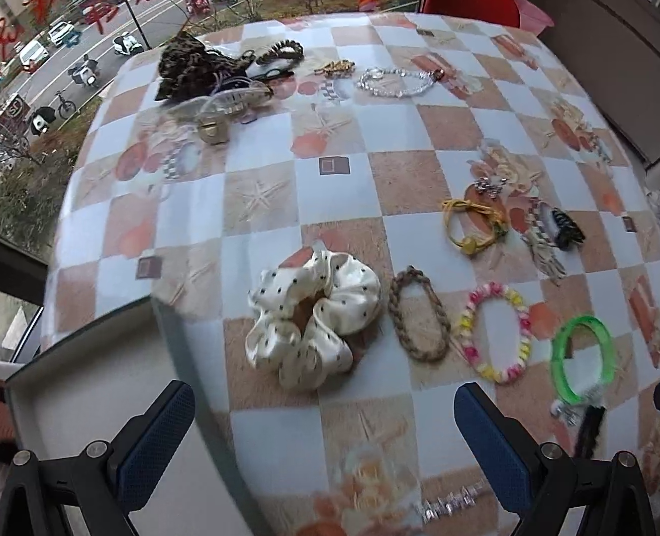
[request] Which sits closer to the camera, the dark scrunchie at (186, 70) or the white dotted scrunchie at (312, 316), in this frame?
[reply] white dotted scrunchie
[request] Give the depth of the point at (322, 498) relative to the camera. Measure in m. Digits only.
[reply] 0.145
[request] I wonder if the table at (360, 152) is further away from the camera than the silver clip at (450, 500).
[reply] yes
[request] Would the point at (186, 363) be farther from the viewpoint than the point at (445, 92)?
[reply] no
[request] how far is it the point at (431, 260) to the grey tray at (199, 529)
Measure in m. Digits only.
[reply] 0.231
